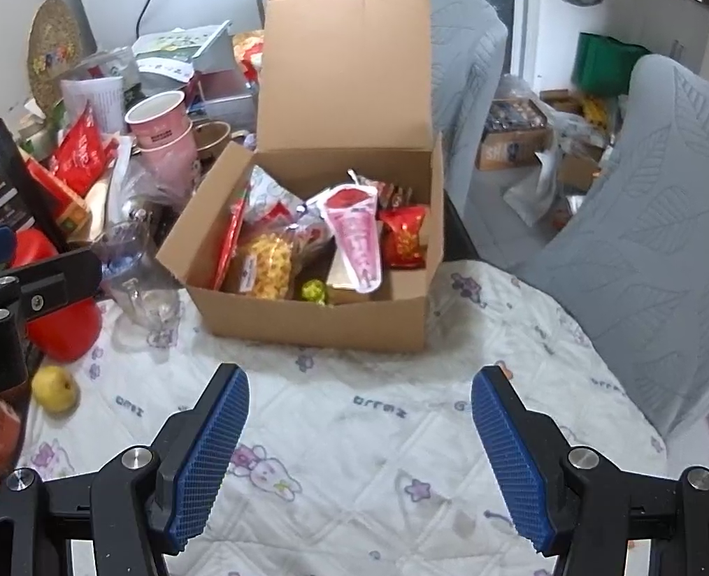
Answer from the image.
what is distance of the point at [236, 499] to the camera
around 32.6 cm
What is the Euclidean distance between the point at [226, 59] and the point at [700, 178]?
around 72.4 cm
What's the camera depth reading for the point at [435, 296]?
around 46.0 cm
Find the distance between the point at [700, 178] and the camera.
around 43.2 cm
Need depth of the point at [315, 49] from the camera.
around 49.6 cm
